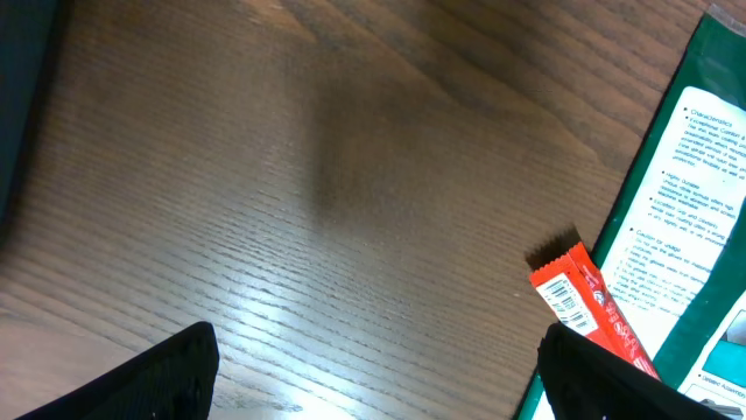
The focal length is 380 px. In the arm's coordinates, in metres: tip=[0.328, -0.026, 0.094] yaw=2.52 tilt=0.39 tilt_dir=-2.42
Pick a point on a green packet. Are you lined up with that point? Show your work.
Green packet: pixel (669, 251)
Spot straight below the gripper: (356, 260)
Offset right in the image: about 0.162 m
Offset up in the image: about 0.007 m
Image right, in the arm's axes = (cos(yaw), sin(yaw)) = (cos(2.52), sin(2.52)) = (-0.813, 0.582)
Image up, in the arm's axes = (-sin(yaw), cos(yaw)) = (-0.582, -0.813)
Move = offset right * image right + offset up * image up = 0.162 * (-0.813, 0.582) + 0.007 * (-0.582, -0.813) = (-0.136, 0.089) m
Target = tip + move = (0.328, -0.026) + (-0.136, 0.089) = (0.192, 0.063) m
Length of the move = sqrt((-0.136)^2 + 0.089^2) = 0.163 m
Lined up (within 0.02 m)? 0.163 >= 0.02, so no
